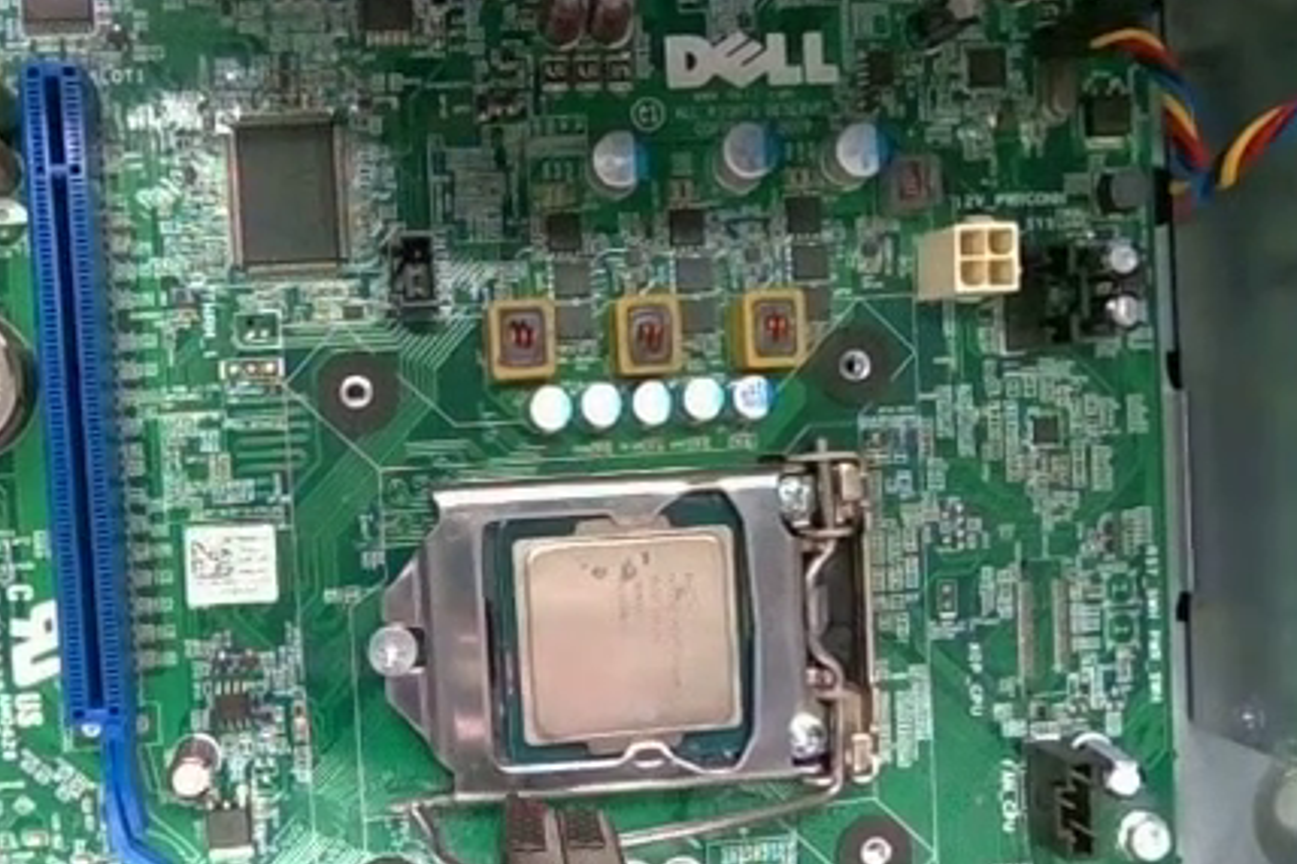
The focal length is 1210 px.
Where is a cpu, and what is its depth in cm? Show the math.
Pixel: (625, 638)
Opposite edges: (519, 639), (737, 630)
Apparent size = √((737 - 519)² + (639 - 630)²) = 218 px
True size ≈ 3.2 cm
Depth = focal length × true size / apparent size = 1210 × 3.2 / 218 = 17.8 cm
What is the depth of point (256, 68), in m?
0.17
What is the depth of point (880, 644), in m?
0.18
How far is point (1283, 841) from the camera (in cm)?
20.2
